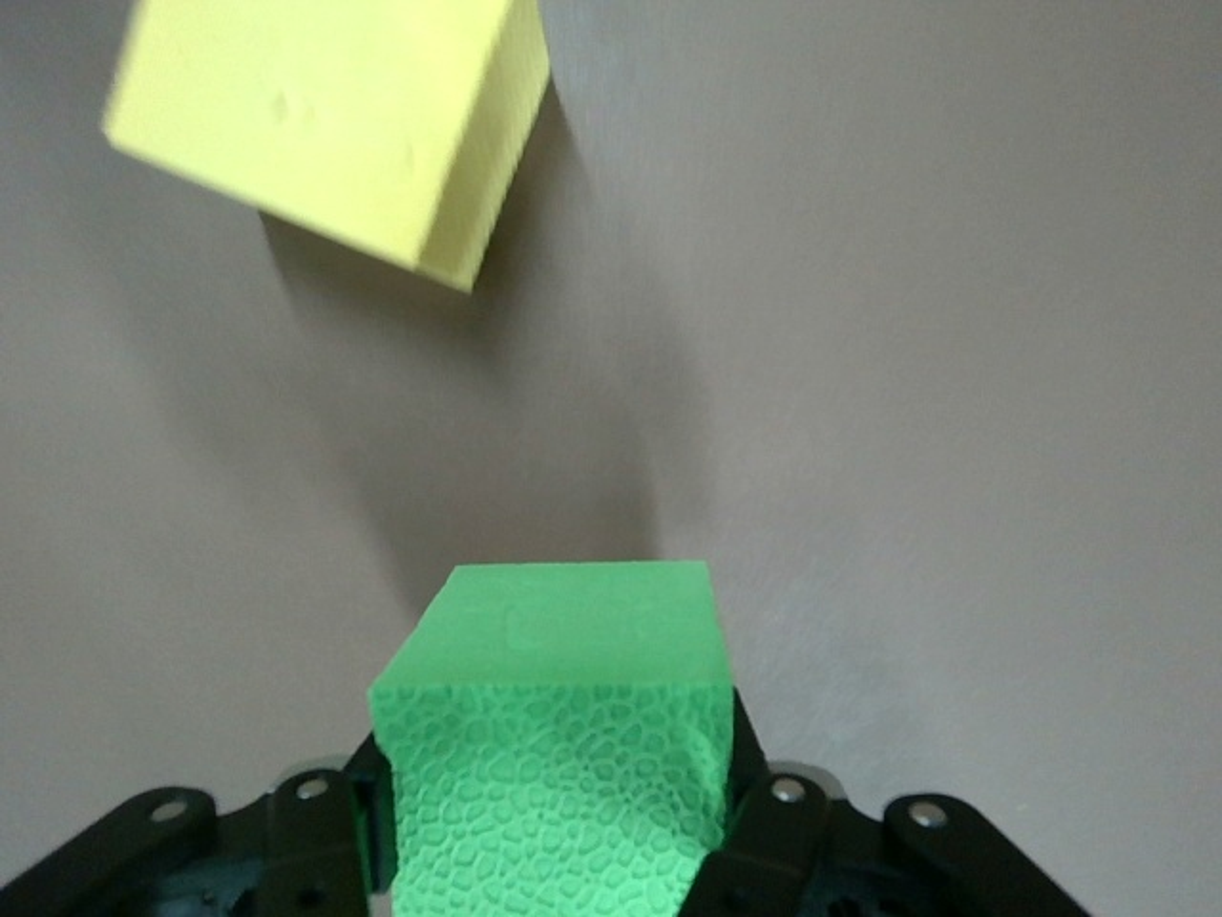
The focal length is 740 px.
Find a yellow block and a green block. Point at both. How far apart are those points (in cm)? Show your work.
Yellow block: at (371, 123), depth ~ 13.6 cm
Green block: at (554, 707), depth ~ 11.7 cm
Offset across the image ~ 10.8 cm
Depth offset = 13.6 - 11.7 = 1.9 cm
Straight-line distance = sqrt(offset across the image**2 + depth offset**2) = sqrt(10.8**2 + 1.9**2) = 11.0 cm
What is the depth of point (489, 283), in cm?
20.0
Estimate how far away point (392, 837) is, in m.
0.13
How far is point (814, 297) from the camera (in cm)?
20.0
